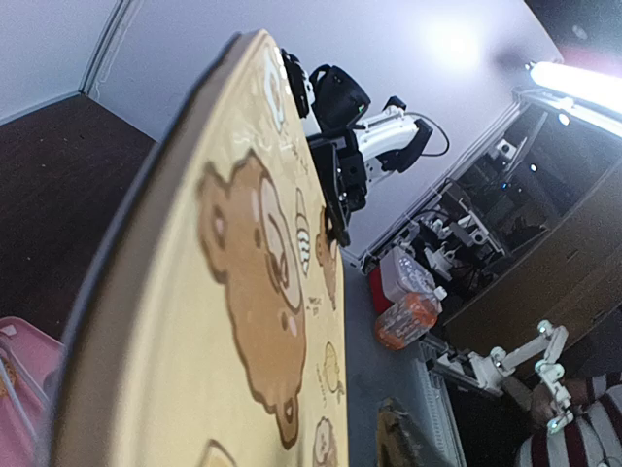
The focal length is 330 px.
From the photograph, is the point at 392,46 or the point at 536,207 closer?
the point at 392,46

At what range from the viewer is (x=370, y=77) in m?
0.741

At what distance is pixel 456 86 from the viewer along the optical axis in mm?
744

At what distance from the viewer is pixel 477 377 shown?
0.949 meters

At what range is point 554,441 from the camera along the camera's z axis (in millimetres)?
688

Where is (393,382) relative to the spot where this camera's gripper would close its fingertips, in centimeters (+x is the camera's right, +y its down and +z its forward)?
(17.2, 27.3, 61.7)

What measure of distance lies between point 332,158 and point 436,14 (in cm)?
71.9

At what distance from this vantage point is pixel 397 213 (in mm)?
950

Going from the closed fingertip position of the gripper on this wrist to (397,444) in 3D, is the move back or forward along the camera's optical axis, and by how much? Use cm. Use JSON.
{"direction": "back", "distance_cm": 2.0}

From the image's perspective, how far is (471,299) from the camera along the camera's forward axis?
9.899 feet

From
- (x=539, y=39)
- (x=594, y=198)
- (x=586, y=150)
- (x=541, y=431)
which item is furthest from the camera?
(x=586, y=150)

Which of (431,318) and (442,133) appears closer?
(431,318)

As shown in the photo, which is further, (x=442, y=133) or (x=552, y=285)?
(x=552, y=285)

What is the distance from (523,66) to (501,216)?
3214 millimetres

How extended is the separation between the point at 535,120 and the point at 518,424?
39.61 inches

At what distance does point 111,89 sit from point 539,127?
116.1 cm

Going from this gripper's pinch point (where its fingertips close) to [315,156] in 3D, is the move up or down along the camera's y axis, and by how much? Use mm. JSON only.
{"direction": "up", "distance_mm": 114}

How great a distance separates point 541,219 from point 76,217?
12.252ft

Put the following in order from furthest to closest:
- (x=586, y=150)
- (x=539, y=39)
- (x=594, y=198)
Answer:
(x=586, y=150) → (x=594, y=198) → (x=539, y=39)

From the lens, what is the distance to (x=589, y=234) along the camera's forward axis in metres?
2.063

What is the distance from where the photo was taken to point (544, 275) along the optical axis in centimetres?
230.4

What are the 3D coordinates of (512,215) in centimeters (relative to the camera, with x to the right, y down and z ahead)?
(224.7, -32.6, 335.6)

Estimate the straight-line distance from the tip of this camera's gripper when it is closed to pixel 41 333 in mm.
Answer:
401

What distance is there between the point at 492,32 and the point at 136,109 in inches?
39.02

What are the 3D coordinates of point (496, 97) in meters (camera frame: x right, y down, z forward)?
(0.487, -0.401, 0.753)

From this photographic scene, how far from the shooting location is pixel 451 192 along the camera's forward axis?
881 millimetres

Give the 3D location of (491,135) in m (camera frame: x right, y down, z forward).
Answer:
(0.480, -0.301, 0.798)
